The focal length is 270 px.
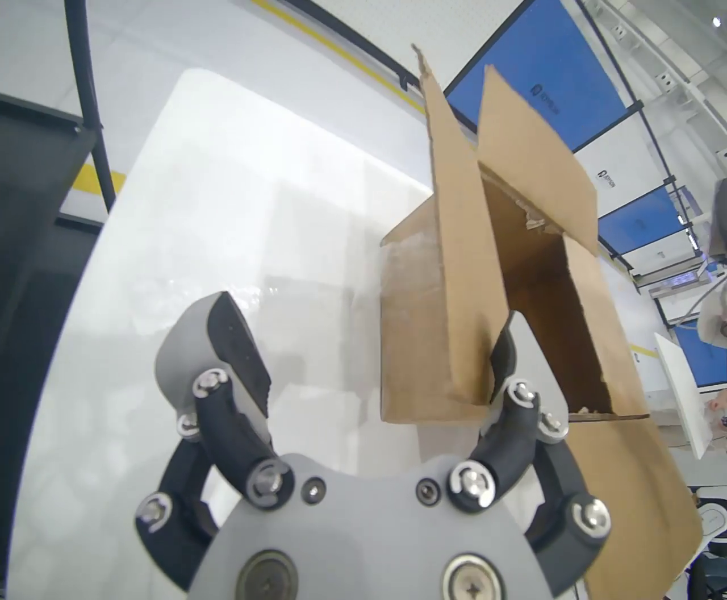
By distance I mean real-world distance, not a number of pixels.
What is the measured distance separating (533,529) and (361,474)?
222mm

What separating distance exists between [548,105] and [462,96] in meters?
0.72

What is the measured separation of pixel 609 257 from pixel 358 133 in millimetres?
3947

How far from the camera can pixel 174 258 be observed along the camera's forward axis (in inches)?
9.03

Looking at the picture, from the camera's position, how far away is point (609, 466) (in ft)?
0.62

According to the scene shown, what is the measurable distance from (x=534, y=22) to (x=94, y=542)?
9.083ft

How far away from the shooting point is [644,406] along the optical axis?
0.999ft

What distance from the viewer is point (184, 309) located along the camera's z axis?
221 mm

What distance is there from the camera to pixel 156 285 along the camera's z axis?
0.21 metres

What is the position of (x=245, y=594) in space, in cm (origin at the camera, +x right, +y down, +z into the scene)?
(-2.2, 5.1, 4.3)

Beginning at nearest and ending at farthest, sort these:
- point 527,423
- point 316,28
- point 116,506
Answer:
point 527,423
point 116,506
point 316,28

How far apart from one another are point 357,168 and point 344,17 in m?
2.07

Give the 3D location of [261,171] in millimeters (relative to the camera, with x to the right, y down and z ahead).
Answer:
(-126, -150, 311)

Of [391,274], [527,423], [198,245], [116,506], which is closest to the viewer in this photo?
[527,423]

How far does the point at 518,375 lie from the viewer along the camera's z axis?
0.09m

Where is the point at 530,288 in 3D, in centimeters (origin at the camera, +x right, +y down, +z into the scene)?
(26.0, -1.9, 43.5)

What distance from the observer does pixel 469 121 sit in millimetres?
2220

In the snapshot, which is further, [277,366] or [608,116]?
[608,116]

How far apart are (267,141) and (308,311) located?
0.22 metres

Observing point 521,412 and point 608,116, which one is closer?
point 521,412

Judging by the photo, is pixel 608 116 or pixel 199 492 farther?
pixel 608 116

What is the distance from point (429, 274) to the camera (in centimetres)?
25.8

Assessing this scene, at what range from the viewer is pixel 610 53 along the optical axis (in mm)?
1720
